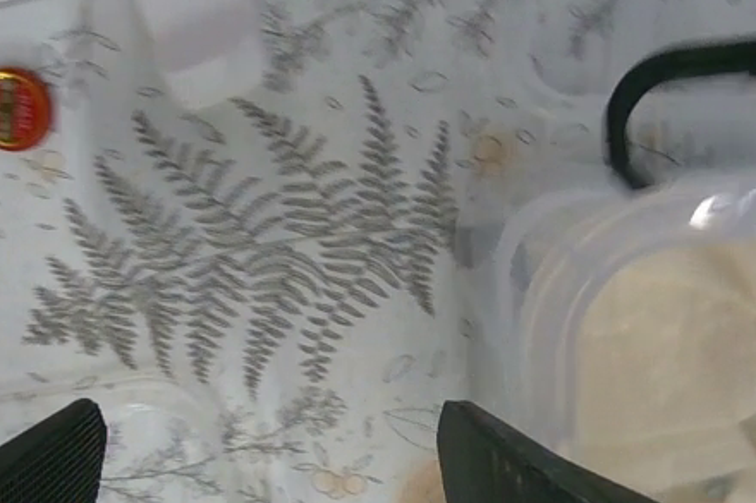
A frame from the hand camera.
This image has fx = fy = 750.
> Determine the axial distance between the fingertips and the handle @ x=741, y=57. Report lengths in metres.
0.116 m or so.
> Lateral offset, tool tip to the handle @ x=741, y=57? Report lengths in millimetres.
Roughly 136 mm right for the handle @ x=741, y=57.
